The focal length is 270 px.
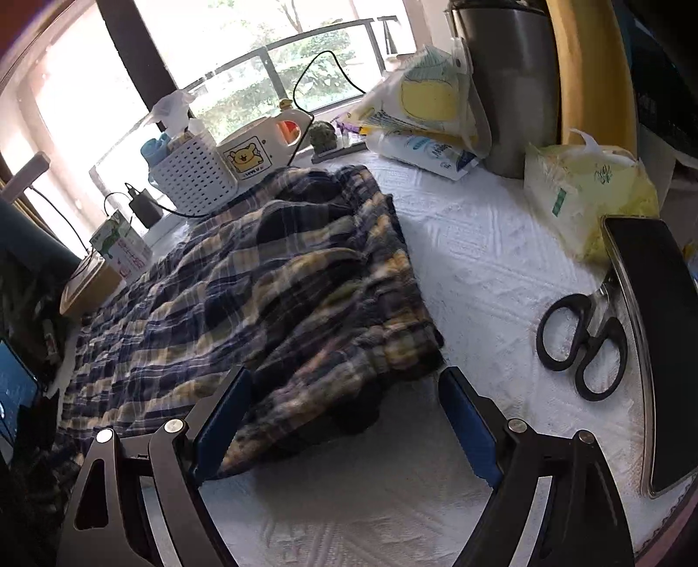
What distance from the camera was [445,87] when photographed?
147 millimetres

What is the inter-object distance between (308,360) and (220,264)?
0.10 meters

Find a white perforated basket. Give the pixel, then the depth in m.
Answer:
(196, 179), 0.307 m

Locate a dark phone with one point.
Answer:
[659, 341]

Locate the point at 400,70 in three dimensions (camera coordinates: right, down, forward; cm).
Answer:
(4.1, -17.6, 14.8)

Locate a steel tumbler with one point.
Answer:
[509,86]

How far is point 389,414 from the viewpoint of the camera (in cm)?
11.6

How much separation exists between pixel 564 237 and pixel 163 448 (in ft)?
0.72

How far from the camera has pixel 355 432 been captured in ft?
0.36

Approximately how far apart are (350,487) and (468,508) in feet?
0.18

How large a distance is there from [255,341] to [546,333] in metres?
0.15

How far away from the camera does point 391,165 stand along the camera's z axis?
246mm

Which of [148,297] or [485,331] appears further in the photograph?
[148,297]

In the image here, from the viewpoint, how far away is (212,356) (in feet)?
0.44

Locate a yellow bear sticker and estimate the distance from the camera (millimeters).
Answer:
[254,154], 315 millimeters

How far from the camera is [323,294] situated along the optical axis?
0.13 metres

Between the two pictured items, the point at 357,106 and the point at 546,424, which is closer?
the point at 546,424

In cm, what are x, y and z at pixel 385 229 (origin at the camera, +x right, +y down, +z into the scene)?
(2.0, -3.6, 13.5)

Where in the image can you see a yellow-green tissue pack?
(584,192)

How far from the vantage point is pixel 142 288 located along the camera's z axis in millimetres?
237

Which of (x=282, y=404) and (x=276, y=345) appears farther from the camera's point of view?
(x=276, y=345)

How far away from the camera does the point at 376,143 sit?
0.25 meters
